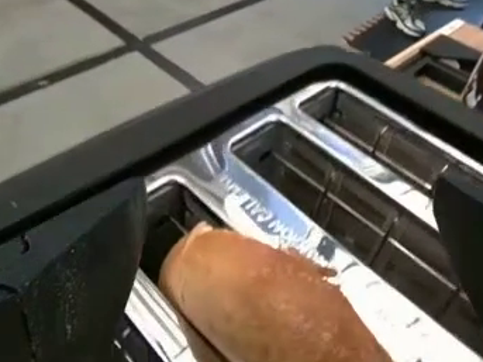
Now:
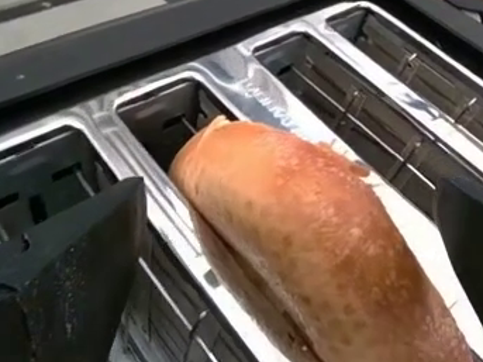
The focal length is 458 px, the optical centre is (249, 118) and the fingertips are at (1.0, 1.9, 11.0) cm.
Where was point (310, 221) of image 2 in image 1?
[283, 329]
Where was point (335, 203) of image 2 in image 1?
[305, 309]
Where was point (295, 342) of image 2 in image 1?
out of view
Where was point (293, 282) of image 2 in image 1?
out of view
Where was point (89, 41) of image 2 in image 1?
[78, 159]
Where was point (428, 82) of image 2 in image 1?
[403, 151]
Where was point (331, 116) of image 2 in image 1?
[315, 193]
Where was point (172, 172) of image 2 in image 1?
[162, 278]
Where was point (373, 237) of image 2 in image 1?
[343, 340]
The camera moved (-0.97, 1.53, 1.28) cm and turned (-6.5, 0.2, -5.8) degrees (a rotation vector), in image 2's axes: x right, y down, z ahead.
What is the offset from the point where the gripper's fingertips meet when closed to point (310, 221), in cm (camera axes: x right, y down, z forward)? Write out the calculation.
In image 1: (283, 329)
Lens distortion: small
Corrected for the turn = (283, 329) rotated by (6.5, -0.2, 5.8) degrees = (262, 271)
Shift in y = 271 - 221 = 50 px
Pixels from centre = 271 - 118 = 153 px
Depth = (focal length · move down - pixels from centre · move ahead) / shift = (458 · 1.53 - 153 · 1.28) / 50 = (700.74 - 195.84) / 50 = 504.9 / 50 = 10.1 cm
Right of the camera = (x - centre x) · depth / focal length = (310 - 249) · 10.1 / 458 = 1.3 cm
Down from the camera = (y - centre y) · depth / focal length = (221 - 118) · 10.1 / 458 = 2.3 cm
From the fingertips = (right, down, depth) - fingertips = (1.3, 2.3, 10.1) - (1.0, 1.9, 11.0) = (0.3, 0.4, -0.9) cm
Would closing now pinch that exact spot? yes
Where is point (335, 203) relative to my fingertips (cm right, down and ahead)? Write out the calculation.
In image 1: (305, 309)
Lens distortion: small
Corrected for the turn = (305, 309) rotated by (6.5, -0.2, 5.8) degrees = (285, 255)
Shift in y = 255 - 203 = 52 px
Pixels from centre = 255 - 118 = 137 px
Depth = (focal length · move down - pixels from centre · move ahead) / shift = (458 · 1.53 - 137 · 1.28) / 52 = (700.74 - 175.36) / 52 = 525.38 / 52 = 10.1 cm
Right of the camera = (x - centre x) · depth / focal length = (335 - 249) · 10.1 / 458 = 1.9 cm
Down from the camera = (y - centre y) · depth / focal length = (203 - 118) · 10.1 / 458 = 1.9 cm
From the fingertips = (right, down, depth) - fingertips = (1.9, 1.9, 10.1) - (1.0, 1.9, 11.0) = (0.9, 0.0, -0.9) cm
Would closing now pinch that exact spot? yes
